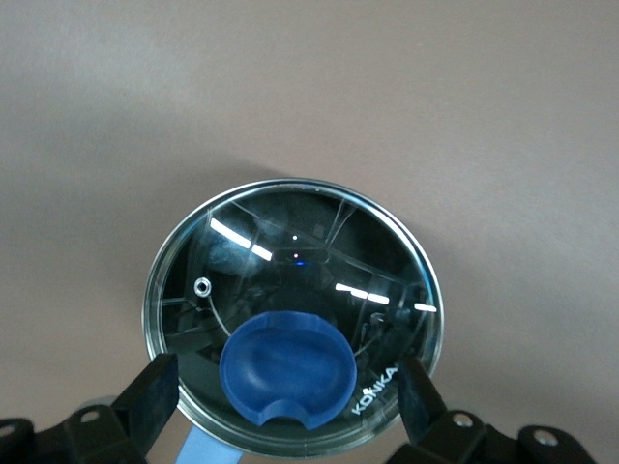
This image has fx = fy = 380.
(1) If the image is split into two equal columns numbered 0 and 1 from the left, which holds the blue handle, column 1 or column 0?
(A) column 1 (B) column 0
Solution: (B)
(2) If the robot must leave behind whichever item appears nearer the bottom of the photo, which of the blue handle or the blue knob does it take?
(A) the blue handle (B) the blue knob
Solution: (B)
